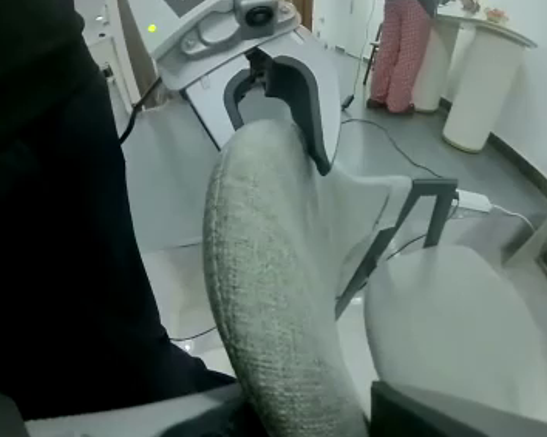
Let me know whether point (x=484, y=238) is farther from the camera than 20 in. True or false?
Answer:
true
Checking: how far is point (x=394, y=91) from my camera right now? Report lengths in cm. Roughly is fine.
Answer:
148 cm
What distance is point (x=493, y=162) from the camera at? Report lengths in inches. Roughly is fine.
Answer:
42 in
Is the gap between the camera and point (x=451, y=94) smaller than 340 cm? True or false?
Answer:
true
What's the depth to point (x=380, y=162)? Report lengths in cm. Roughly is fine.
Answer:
109 cm
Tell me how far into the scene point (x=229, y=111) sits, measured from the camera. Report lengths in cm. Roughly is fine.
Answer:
18 cm
